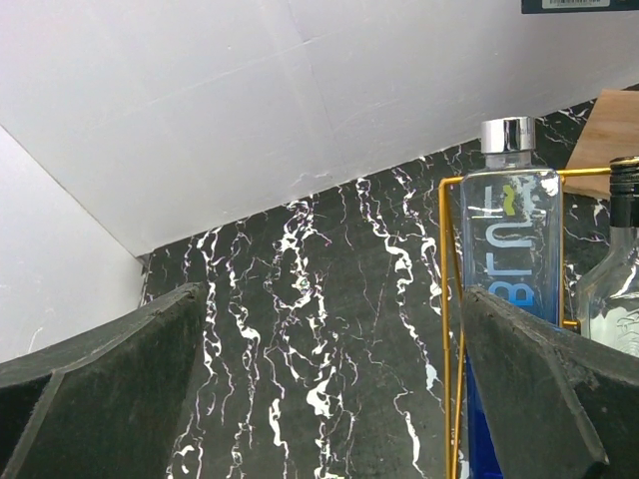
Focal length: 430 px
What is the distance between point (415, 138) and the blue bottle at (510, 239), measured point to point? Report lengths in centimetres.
~42.3 centimeters
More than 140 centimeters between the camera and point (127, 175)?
nope
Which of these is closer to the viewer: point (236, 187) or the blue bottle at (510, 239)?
the blue bottle at (510, 239)
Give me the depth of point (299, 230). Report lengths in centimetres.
~66.8 centimeters
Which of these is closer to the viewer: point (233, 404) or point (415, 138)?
point (233, 404)
